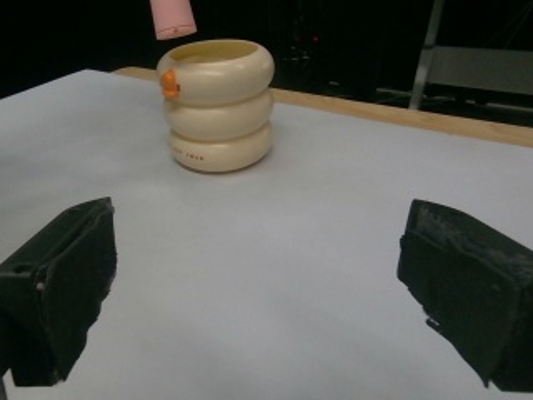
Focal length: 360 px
I'm curious how wide the cream holder at x=215, y=72 is. Measure in cm. A rough figure will do. Just the number.
9
I want to know how far the cream holder at x=215, y=72 is from the camera. Measure in cm. A rough figure will do. Just the number.
28
